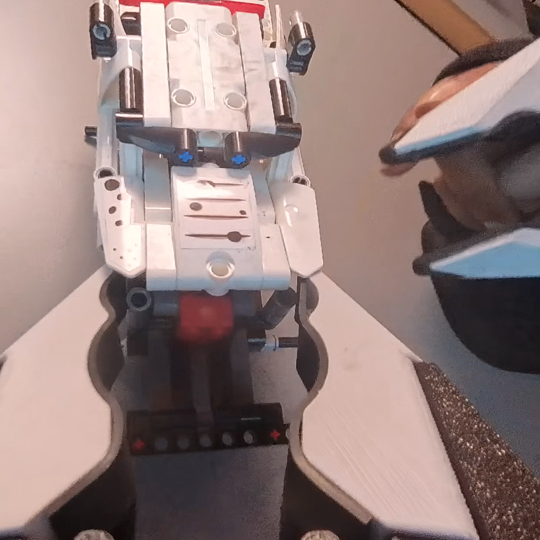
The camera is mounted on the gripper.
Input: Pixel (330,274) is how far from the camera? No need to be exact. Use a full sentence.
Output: The scene depth at pixel (330,274) is 27 cm.
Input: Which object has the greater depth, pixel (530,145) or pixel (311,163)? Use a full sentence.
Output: Of pixel (530,145) and pixel (311,163), the more remote from the camera is pixel (311,163).
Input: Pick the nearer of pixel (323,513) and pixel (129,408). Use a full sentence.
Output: Looking at pixel (323,513) and pixel (129,408), the camera sits closer to pixel (323,513).
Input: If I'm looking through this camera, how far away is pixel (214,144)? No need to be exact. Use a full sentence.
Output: Measured from the camera, pixel (214,144) is 13 cm away.
